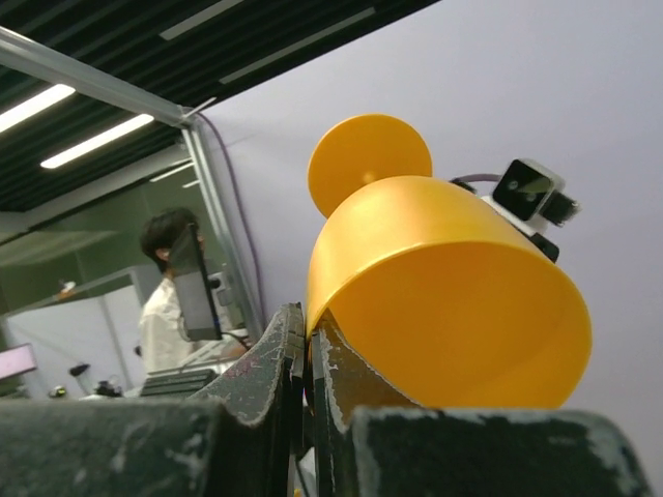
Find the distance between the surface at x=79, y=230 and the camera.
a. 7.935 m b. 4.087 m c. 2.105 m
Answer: b
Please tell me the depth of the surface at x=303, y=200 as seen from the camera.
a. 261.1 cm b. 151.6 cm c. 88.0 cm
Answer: c
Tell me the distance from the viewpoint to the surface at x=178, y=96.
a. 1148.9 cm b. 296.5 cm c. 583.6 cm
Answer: b
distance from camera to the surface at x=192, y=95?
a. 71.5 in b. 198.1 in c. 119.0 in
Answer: c
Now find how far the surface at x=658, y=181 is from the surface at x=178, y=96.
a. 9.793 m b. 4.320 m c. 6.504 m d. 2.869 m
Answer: d
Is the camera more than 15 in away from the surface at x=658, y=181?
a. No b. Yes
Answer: b
